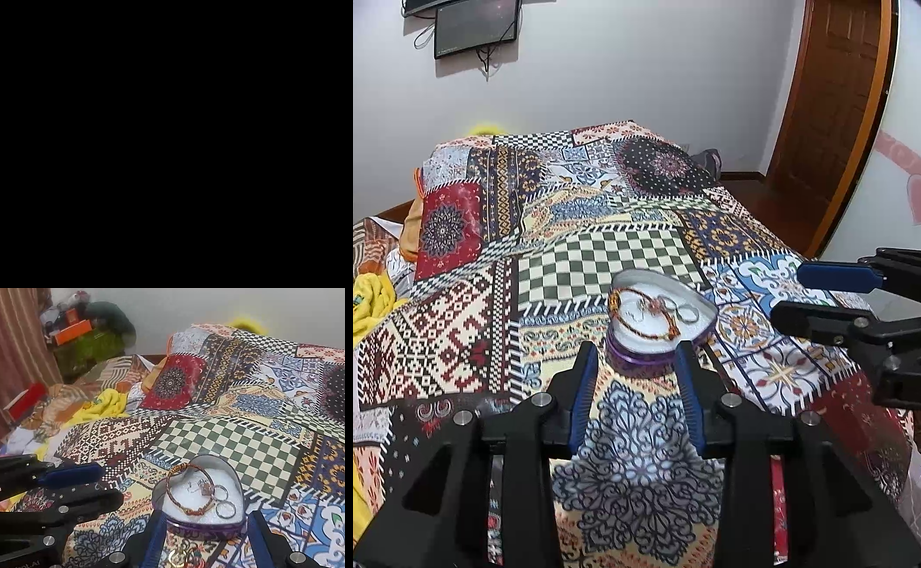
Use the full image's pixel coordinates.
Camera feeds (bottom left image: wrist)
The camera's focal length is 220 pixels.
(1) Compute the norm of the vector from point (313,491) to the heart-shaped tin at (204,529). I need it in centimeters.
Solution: approx. 15.3 centimeters
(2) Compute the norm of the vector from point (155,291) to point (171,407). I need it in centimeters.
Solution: approx. 126.4 centimeters
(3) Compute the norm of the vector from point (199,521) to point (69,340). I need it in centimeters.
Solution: approx. 165.0 centimeters
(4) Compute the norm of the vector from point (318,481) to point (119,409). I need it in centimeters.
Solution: approx. 59.8 centimeters
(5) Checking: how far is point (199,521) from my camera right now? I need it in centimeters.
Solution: approx. 20.1 centimeters
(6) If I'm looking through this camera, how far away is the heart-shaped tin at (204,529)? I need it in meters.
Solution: approx. 0.189 meters
